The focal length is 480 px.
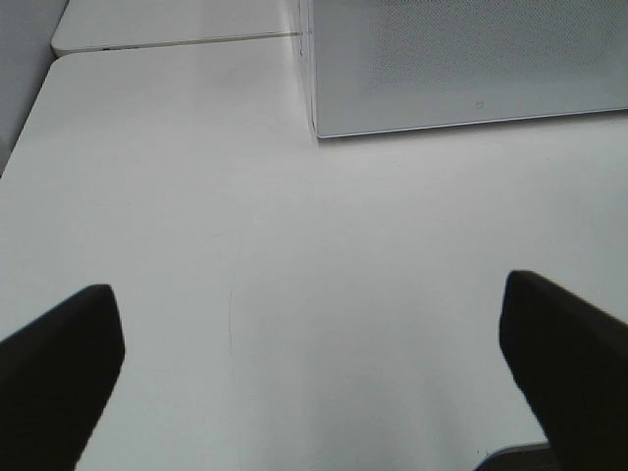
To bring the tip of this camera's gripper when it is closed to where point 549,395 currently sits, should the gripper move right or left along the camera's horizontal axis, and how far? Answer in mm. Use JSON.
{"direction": "right", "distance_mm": 49}

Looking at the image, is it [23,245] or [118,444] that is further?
[23,245]

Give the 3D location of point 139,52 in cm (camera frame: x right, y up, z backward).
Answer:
(-23.8, 22.3, -67.3)

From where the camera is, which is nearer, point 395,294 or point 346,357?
point 346,357

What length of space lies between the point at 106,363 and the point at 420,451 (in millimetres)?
274

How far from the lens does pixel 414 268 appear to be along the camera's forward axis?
422 millimetres

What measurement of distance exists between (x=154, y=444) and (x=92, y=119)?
396mm

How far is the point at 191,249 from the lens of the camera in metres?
0.447

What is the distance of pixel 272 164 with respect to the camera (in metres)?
0.516

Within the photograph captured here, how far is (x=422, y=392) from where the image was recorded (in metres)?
0.353

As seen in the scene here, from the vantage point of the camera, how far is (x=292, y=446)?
33.3 centimetres

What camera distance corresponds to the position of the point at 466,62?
464mm

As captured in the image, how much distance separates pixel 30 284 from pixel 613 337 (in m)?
0.458

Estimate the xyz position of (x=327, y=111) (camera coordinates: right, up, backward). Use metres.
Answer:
(0.015, 0.104, -0.488)

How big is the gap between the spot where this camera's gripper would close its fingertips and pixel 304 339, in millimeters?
272

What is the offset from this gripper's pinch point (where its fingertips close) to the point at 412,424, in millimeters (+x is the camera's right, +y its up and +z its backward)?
(70, -114, -218)

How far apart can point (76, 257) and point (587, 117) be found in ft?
1.804

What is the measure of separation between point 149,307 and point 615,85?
1.659 feet

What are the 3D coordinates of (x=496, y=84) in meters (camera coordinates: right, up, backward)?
(0.184, 0.129, -0.488)

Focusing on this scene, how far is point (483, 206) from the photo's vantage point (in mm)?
464

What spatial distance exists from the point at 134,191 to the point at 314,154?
190 mm

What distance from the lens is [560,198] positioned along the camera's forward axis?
0.466 m

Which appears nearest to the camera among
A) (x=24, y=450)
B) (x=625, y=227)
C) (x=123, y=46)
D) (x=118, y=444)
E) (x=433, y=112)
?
(x=24, y=450)

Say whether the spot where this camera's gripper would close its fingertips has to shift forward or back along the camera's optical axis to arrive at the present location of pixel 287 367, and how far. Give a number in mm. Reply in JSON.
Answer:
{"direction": "forward", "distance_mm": 248}

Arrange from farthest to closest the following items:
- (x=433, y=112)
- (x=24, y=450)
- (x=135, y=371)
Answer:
(x=433, y=112), (x=135, y=371), (x=24, y=450)

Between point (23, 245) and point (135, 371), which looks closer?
point (135, 371)

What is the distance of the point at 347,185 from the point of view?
19.32 inches
